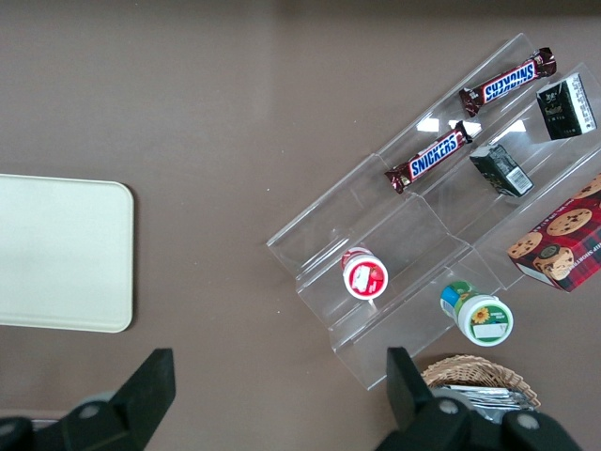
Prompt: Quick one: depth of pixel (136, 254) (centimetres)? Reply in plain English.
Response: Pixel (136, 254) sits 61.2 centimetres from the camera.

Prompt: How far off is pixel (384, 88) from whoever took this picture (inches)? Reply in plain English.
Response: Measured from the camera, pixel (384, 88) is 22.5 inches away.

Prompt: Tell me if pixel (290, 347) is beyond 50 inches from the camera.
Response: no

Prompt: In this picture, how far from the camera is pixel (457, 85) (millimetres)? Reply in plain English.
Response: Seen from the camera, pixel (457, 85) lies at a depth of 564 millimetres.

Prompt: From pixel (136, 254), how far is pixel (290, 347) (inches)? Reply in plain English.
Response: Measured point to point, pixel (136, 254) and pixel (290, 347) are 11.7 inches apart.

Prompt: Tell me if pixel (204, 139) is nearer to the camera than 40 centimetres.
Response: no

